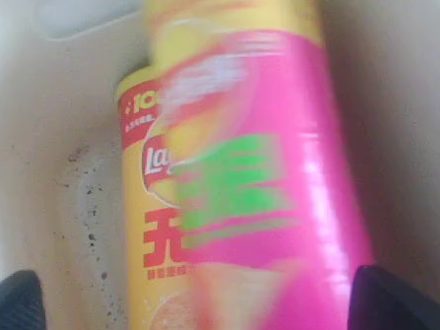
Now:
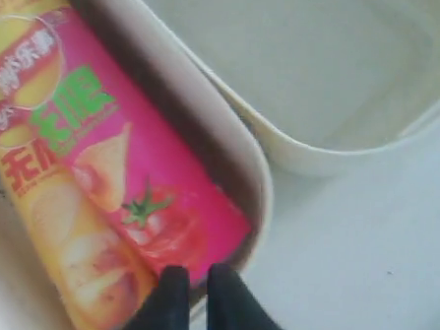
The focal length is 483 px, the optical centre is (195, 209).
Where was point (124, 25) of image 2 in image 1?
[425, 107]
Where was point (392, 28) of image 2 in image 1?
out of view
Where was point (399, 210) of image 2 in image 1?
out of view
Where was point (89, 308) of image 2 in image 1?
out of view
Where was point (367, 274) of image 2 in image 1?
out of view
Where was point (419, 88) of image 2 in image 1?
out of view
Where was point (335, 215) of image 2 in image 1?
out of view
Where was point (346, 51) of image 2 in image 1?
out of view
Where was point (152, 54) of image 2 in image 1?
out of view
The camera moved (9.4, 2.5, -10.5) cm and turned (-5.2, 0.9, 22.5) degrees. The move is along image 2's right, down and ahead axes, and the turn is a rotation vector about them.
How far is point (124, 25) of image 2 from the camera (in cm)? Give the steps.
Match in image 1: (425, 107)
Lens distortion: small
Corrected for the turn = (425, 107) rotated by (5.2, -0.9, -22.5) degrees = (357, -20)
Parallax in x = 357 - 124 = 233 px
Pixels from centre = 357 - 195 = 162 px
Depth = (focal length * move right - pixels from centre * move ahead) / parallax = (483 * 9.4 - 162 * (-10.5)) / 233 = (4540.2 - (-1701)) / 233 = 6241.2 / 233 = 26.8 cm
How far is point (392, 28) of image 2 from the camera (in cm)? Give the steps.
Match in image 1: out of view, so can't triangulate
Depth by eye: about 36.1 cm
